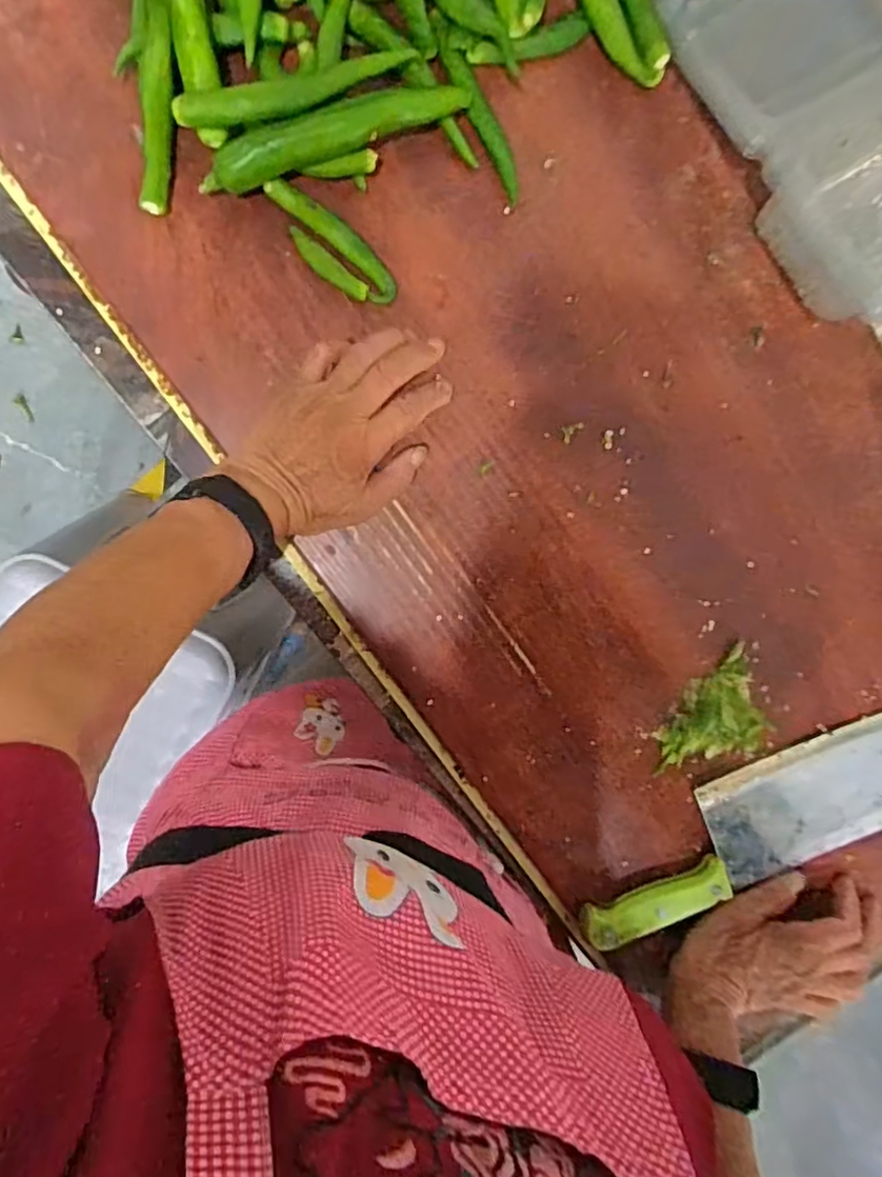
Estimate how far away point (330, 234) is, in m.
0.420
